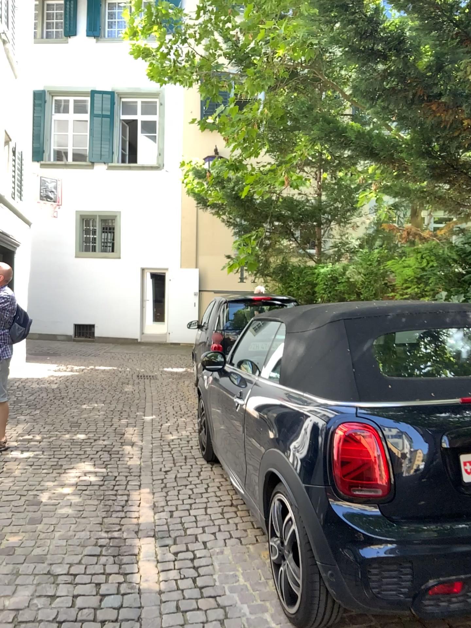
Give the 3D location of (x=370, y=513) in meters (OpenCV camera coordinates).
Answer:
(0.50, 0.75, 1.97)

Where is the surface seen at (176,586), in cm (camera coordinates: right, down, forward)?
(-30, 138, 265)

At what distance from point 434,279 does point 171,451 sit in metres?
2.86

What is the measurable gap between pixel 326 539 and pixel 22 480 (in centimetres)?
282

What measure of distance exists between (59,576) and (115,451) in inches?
87.4

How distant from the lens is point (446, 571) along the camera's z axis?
6.38 ft

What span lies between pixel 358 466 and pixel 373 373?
0.43 meters

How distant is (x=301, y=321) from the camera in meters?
2.72

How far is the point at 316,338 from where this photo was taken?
8.49ft

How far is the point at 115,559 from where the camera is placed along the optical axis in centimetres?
290

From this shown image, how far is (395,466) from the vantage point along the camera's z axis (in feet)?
6.61

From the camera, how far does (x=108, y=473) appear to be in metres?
4.30

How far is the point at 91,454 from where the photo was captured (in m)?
4.79

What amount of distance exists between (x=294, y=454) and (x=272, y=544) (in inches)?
25.0

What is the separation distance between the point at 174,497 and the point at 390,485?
86.9 inches

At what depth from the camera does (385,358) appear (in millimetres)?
2320

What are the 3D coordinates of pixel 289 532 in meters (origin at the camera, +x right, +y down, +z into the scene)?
(0.23, 0.95, 2.28)

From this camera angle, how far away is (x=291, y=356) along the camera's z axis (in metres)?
2.65
